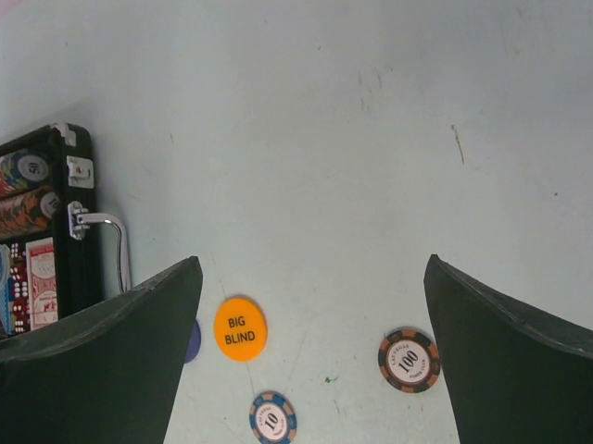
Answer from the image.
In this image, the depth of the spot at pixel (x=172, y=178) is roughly 35 cm.
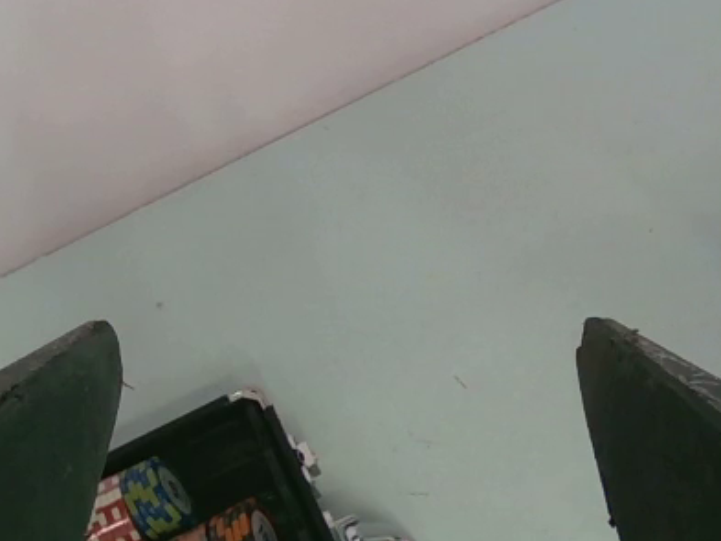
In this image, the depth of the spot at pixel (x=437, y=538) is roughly 39 cm.
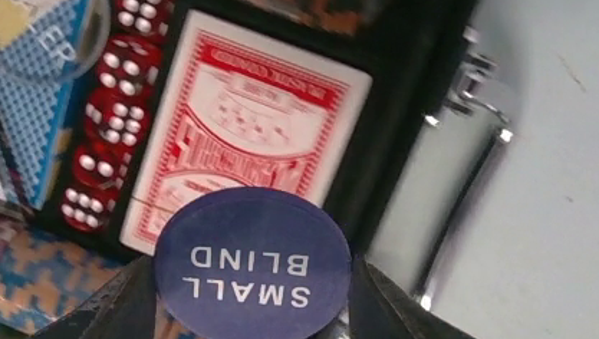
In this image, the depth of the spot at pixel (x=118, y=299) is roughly 11 cm.
